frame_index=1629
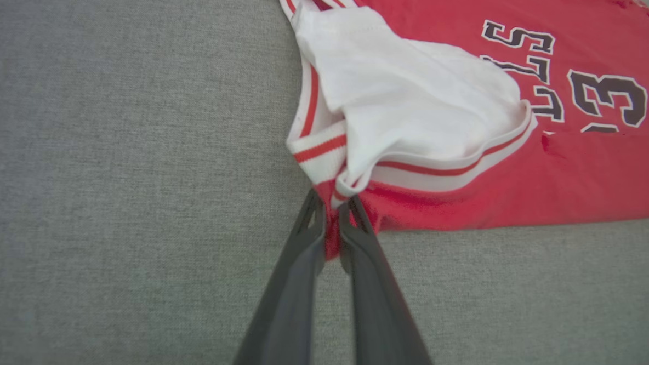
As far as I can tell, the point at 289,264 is 70mm from the camera.
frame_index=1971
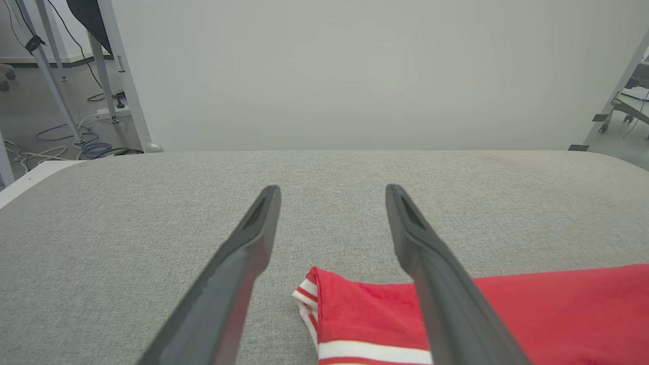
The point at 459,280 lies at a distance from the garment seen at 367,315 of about 137mm.
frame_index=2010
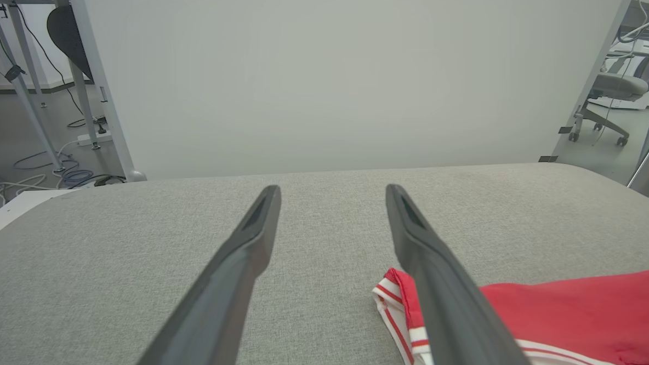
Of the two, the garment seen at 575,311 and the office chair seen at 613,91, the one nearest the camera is the garment.
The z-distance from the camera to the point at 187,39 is 540mm.
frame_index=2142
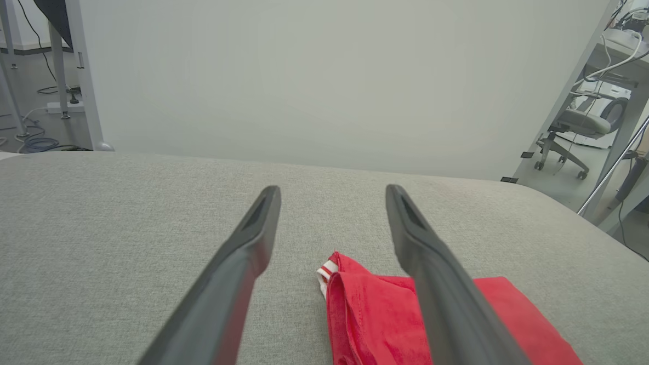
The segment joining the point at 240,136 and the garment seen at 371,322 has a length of 593mm.
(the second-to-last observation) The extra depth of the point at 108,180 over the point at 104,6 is 541mm.
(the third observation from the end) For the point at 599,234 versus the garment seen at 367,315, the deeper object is the point at 599,234.
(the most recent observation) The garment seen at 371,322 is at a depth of 206mm.
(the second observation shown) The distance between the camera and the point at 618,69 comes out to 613mm.
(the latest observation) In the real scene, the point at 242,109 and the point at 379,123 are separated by 355mm, point to point.
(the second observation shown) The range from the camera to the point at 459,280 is 66mm.
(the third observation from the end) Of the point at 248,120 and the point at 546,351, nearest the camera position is the point at 546,351.
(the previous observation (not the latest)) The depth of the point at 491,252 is 309mm.
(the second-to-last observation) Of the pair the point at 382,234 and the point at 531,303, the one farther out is the point at 382,234.
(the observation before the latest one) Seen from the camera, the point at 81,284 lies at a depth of 252mm.
